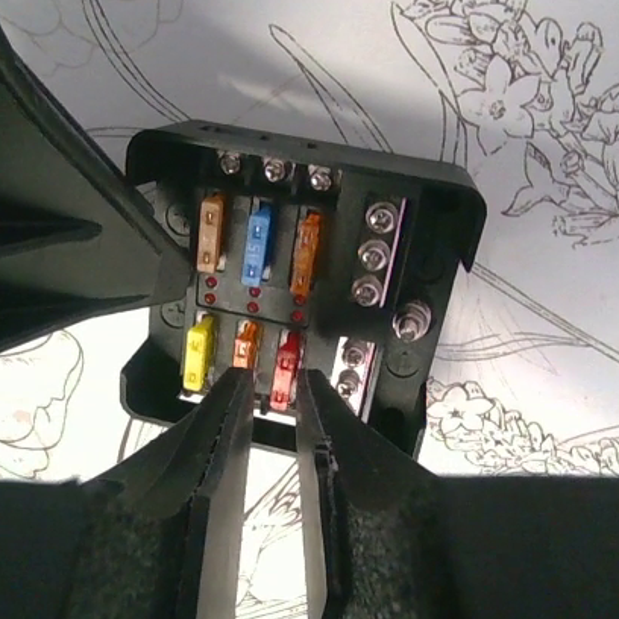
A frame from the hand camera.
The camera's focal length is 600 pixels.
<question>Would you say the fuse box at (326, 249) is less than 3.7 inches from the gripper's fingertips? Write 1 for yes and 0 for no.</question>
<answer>1</answer>
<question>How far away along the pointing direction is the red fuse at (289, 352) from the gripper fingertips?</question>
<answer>Still 0.5 inches.</answer>
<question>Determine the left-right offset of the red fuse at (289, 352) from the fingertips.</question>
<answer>About 0.3 inches to the right.</answer>
